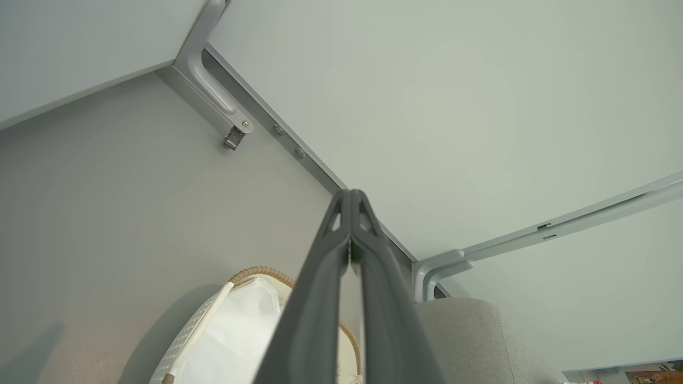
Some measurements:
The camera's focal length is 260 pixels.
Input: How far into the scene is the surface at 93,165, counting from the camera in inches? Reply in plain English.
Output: About 16.4 in from the camera.
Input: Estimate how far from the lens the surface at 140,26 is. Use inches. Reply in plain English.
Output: About 14.4 in from the camera.
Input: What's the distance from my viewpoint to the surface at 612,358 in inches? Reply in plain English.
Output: Close to 41.5 in.
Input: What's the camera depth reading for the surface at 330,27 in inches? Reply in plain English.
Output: 21.5 in from the camera.
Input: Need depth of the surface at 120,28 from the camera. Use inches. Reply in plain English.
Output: 13.2 in or so.
